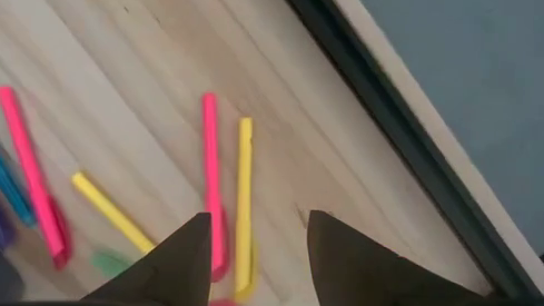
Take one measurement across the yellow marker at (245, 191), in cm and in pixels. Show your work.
Physical size ~ 13.7 cm
Edge pixels: (245, 118), (245, 299)
Size in the image = 299 - 118 = 181 px
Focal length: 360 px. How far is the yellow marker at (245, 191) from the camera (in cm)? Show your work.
Distance from the camera = focal length * physical size / size in the image = 360 * 13.7 / 181 = 27.2 cm
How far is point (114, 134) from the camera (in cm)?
26.3
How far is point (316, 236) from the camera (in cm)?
9.7
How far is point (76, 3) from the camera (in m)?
0.25
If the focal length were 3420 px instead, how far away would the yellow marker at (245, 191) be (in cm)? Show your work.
Distance from the camera = focal length * physical size / size in the image = 3420 * 13.7 / 181 = 258.9 cm
